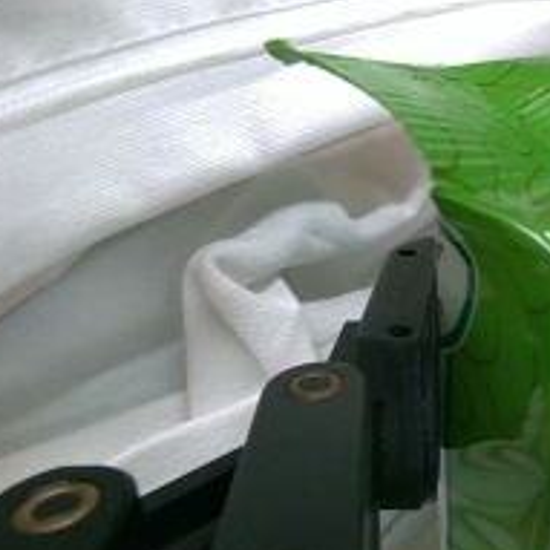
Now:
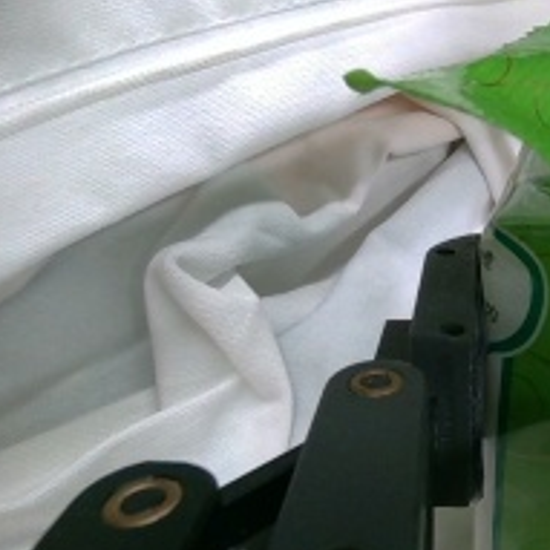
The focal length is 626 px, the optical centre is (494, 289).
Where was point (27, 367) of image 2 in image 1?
[58, 360]
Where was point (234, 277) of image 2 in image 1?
[276, 281]
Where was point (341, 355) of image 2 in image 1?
hidden
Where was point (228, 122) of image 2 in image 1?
[282, 114]
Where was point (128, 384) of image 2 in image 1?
[159, 386]
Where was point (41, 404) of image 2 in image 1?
[69, 400]
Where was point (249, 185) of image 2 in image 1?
[300, 182]
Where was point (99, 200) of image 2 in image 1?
[137, 192]
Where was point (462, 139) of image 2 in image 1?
hidden
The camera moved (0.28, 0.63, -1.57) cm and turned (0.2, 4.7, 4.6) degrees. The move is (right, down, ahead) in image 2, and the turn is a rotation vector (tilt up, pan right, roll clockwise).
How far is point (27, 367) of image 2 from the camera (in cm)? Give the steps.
Same point in image 1: (58, 360)
Lens distortion: too large to triangulate
Estimated depth ≈ 14.5 cm
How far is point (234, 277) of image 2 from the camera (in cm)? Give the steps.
Same point in image 1: (276, 281)
Lens distortion: small
Corrected for the turn = (276, 281) rotated by (-0.2, -4.7, -4.6) degrees = (217, 303)
Disparity in y = 303 - 277 = 26 px
Pixels from centre = 303 - 289 = 14 px
Depth = (focal length × move down - pixels from centre × move ahead) / disparity = (626 × 0.63 - 14 × (-1.57)) / 26 = (394.38 - (-21.98)) / 26 = 416.36 / 26 = 16.0 cm
